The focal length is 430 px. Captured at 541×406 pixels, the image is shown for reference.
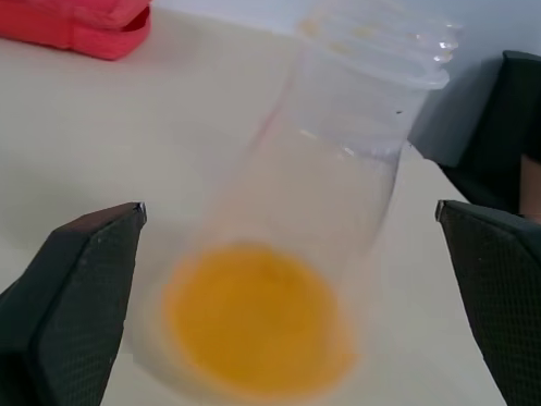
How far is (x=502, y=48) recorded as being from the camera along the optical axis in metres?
0.815

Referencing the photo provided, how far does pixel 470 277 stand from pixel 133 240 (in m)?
0.071

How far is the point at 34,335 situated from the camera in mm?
55

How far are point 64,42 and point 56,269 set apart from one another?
429mm

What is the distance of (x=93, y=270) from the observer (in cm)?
7.0

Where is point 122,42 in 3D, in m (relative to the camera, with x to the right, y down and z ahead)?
(-0.155, -0.168, 0.442)

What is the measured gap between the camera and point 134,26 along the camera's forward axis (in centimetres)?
46.1

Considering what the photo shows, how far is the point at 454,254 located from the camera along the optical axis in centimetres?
9.6

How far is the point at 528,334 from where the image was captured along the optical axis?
69 mm

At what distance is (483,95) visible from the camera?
2.816 feet

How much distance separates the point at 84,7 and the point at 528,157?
0.777 meters

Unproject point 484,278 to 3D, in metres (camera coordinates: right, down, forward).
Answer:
(0.041, 0.014, 0.082)

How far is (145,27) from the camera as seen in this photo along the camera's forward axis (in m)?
0.488

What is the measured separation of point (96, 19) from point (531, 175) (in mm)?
780

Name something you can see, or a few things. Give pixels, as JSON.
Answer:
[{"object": "clear flask", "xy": [329, 185]}]
